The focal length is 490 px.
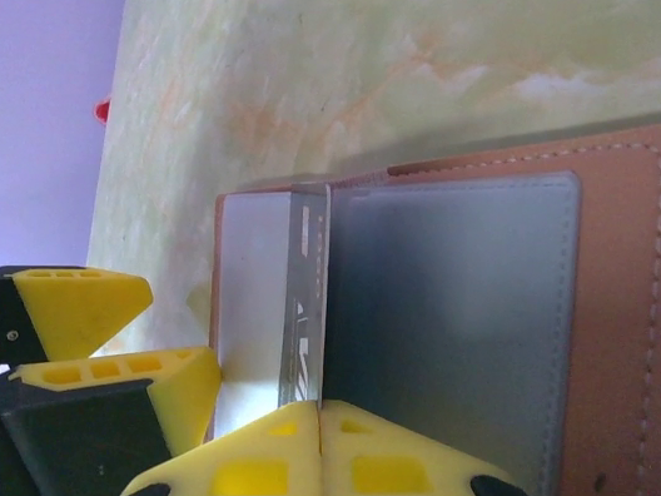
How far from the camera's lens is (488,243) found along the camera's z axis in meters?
0.090

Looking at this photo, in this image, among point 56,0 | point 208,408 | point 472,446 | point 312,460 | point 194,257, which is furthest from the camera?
point 56,0

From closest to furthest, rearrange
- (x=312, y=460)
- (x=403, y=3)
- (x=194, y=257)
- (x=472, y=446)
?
(x=312, y=460) < (x=472, y=446) < (x=403, y=3) < (x=194, y=257)

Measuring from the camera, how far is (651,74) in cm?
7.4

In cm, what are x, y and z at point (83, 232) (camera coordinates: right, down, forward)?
(-31.4, -2.0, 60.3)

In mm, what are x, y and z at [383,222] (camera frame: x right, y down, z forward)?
(12, -6, 114)

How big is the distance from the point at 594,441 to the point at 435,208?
0.049 meters

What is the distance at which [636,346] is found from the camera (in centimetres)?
7.0

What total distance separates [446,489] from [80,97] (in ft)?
2.109

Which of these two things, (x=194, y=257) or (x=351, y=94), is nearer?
(x=351, y=94)

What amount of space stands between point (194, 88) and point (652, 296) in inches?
9.83

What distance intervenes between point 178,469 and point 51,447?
0.260 ft

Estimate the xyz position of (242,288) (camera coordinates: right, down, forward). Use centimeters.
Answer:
(-3.0, 1.4, 16.3)

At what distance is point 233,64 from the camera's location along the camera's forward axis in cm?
22.0

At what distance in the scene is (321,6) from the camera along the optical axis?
159mm

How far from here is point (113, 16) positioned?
0.581 m

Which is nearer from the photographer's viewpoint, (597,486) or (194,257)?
(597,486)

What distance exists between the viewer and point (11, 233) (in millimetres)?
560

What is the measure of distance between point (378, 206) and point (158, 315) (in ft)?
0.659

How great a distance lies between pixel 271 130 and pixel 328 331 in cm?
8.5

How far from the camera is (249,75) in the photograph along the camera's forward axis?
7.97 inches

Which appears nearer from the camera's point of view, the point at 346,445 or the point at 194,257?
the point at 346,445

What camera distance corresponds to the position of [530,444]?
0.080 meters
